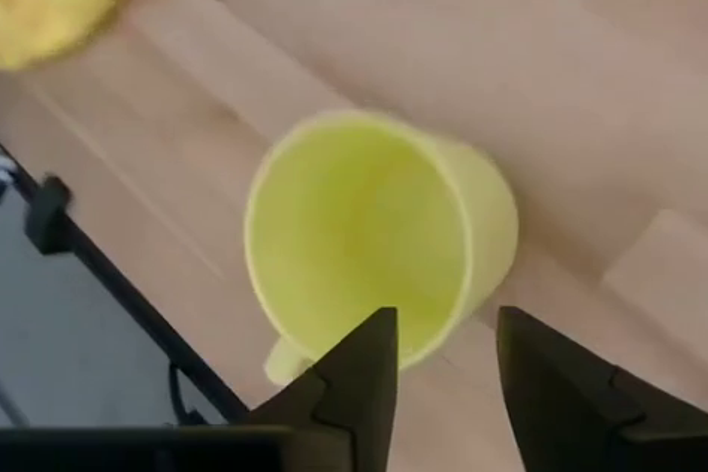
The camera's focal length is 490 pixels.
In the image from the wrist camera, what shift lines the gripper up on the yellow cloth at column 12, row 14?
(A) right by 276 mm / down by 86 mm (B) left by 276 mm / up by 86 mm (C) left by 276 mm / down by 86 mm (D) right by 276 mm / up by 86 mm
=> B
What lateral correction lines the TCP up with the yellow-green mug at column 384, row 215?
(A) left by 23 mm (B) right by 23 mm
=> A
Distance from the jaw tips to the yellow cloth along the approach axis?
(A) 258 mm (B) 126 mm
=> A
